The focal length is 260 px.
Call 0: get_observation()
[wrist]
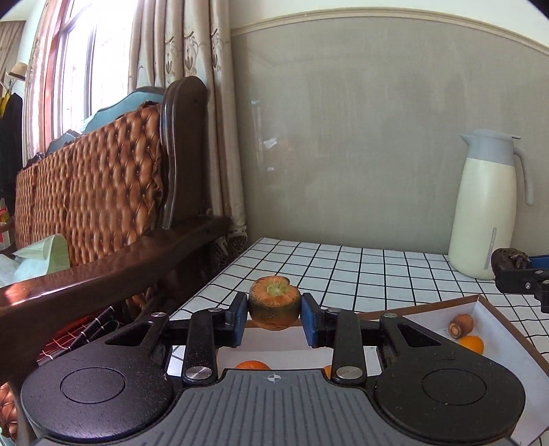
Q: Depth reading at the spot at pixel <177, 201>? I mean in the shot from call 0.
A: It's roughly 0.499 m from the lens.
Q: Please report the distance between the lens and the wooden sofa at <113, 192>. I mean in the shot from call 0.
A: Looks like 0.523 m.
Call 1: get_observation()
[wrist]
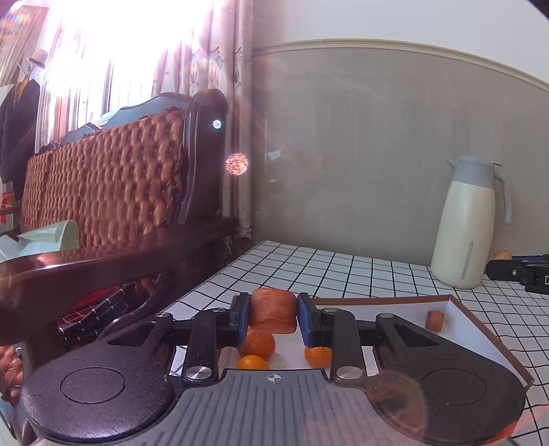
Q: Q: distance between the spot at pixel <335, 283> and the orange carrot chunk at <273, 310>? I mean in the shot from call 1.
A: 0.368 m
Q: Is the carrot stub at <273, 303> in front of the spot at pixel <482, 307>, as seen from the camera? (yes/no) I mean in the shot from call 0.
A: yes
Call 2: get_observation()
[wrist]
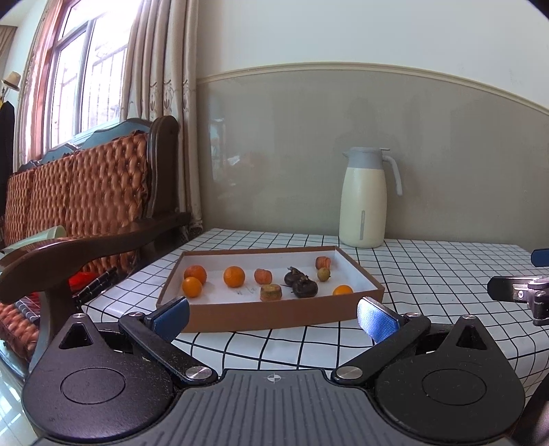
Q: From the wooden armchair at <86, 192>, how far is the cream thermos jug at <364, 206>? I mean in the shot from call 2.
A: I'd say 0.971 m.
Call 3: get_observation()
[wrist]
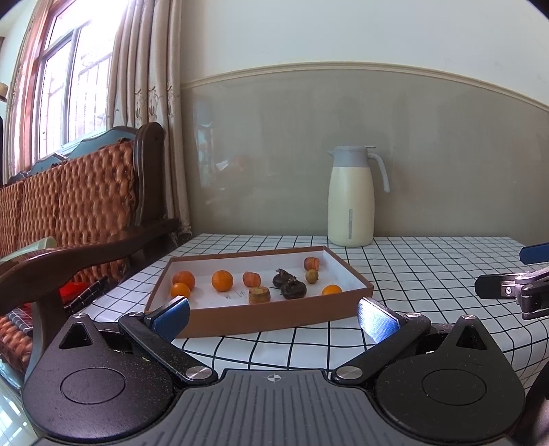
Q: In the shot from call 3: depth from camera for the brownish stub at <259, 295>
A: About 0.400 m.
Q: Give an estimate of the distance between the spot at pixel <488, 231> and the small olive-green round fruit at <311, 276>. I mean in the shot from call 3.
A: I get 0.751 m.
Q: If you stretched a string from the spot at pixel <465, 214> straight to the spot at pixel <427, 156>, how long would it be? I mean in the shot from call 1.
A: roughly 0.188 m
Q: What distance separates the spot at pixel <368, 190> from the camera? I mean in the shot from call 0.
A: Roughly 0.535 m.
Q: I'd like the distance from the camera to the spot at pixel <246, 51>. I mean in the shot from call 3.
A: Its depth is about 0.727 m.
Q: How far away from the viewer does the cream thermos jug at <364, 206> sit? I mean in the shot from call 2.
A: I'd estimate 0.643 m.
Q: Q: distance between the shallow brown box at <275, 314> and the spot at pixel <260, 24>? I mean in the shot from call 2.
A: Around 0.951 m, point to point.
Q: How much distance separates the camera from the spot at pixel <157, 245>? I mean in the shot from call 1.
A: 0.418 m or so.
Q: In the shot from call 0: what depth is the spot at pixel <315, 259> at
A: The camera is 0.500 m from the spot at pixel <315, 259>.
